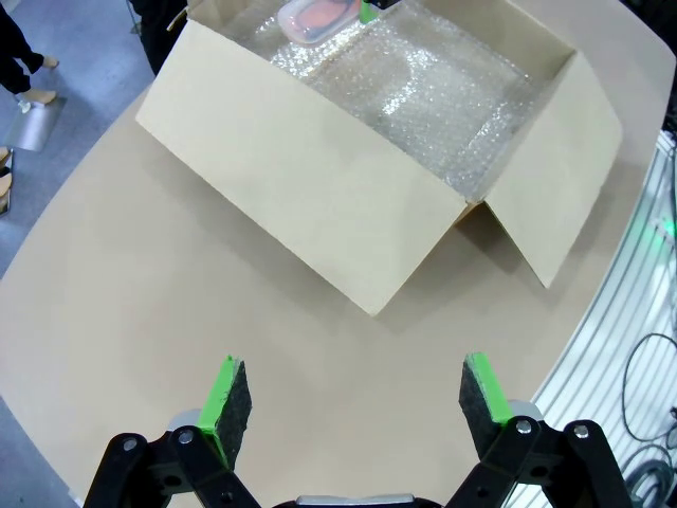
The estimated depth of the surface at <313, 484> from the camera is 34.6 cm.
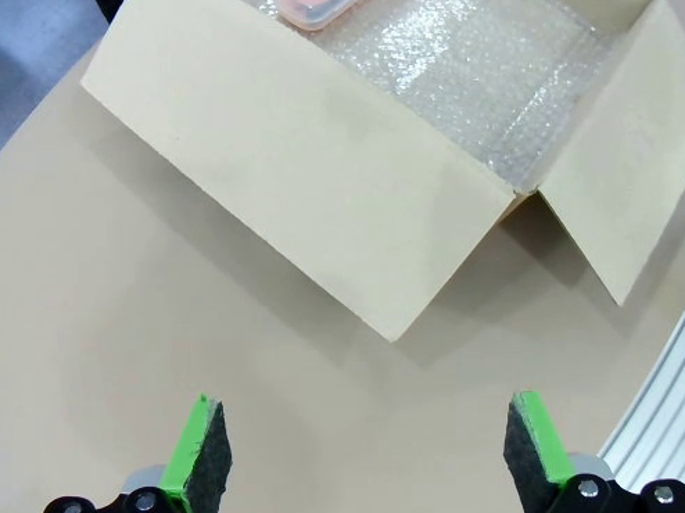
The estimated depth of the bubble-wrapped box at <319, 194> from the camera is 32.9 cm.
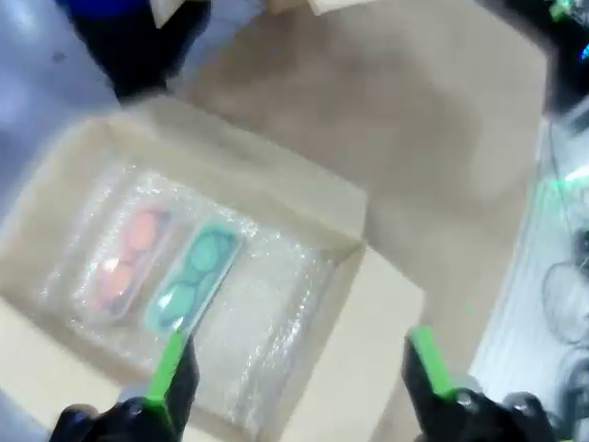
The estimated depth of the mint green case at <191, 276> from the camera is 46.1 cm.
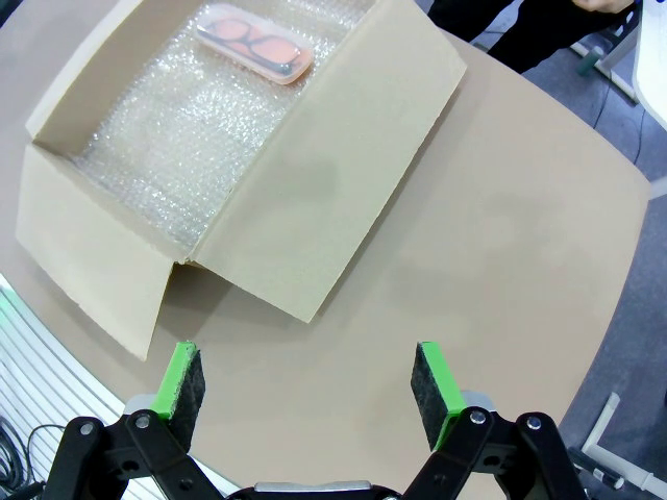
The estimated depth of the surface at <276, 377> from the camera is 36.7 cm.
